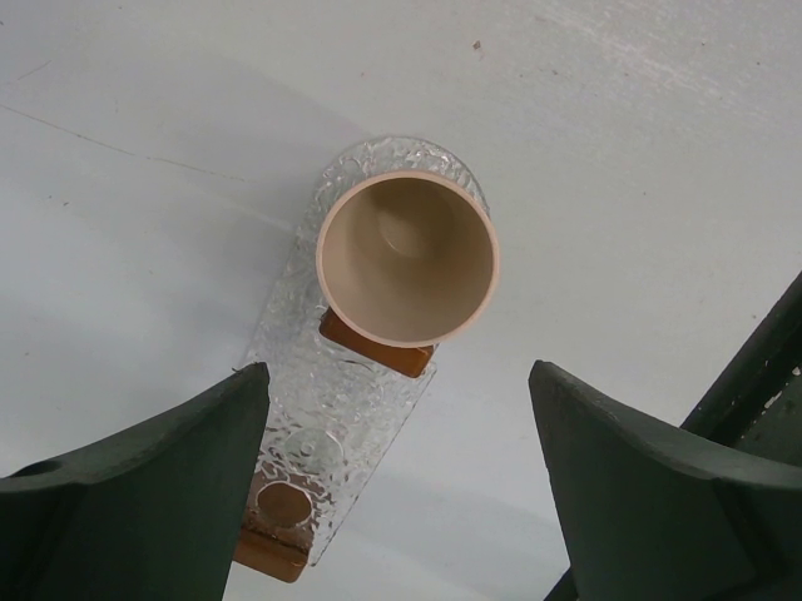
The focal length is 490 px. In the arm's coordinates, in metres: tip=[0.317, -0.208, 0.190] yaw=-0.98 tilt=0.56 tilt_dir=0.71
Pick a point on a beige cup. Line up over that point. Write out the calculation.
Beige cup: at (407, 244)
Going straight down, the gripper lands at: (422, 246)
Error right in the picture ≈ -0.009 m
Error up in the picture ≈ 0.000 m
Picture right, in the arm's axes = (cos(yaw), sin(yaw)) = (cos(-0.98), sin(-0.98)) = (0.557, -0.830)
Picture up, in the arm's axes = (-sin(yaw), cos(yaw)) = (0.830, 0.557)
Move = error right * picture right + error up * picture up = -0.009 * (0.557, -0.830) + 0.000 * (0.830, 0.557) = (-0.005, 0.007) m
Goal = tip + move = (0.317, -0.208) + (-0.005, 0.007) = (0.312, -0.201) m
Length of the move = sqrt((-0.005)^2 + 0.007^2) = 0.009 m
Lined up before the move (within 0.02 m)? 0.009 < 0.02, so yes
